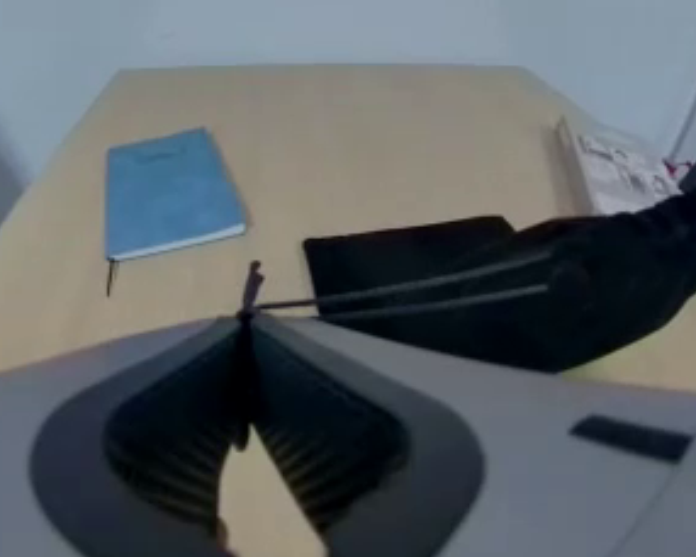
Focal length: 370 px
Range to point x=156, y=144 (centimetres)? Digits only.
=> 41.3
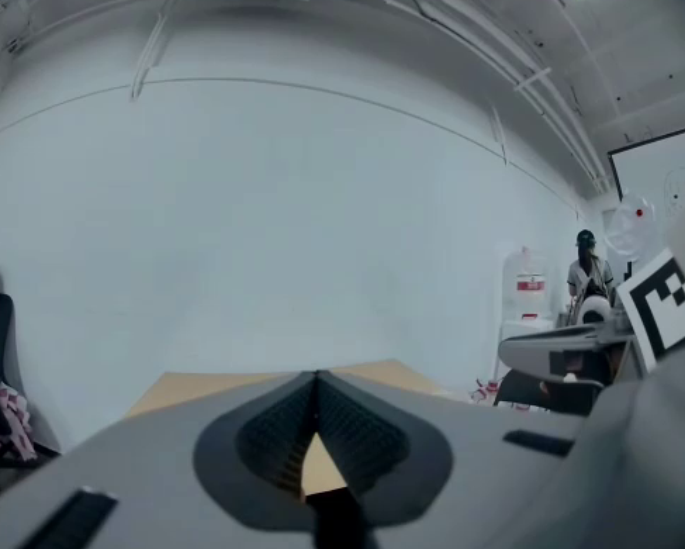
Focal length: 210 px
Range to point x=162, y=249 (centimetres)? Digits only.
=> 62.2
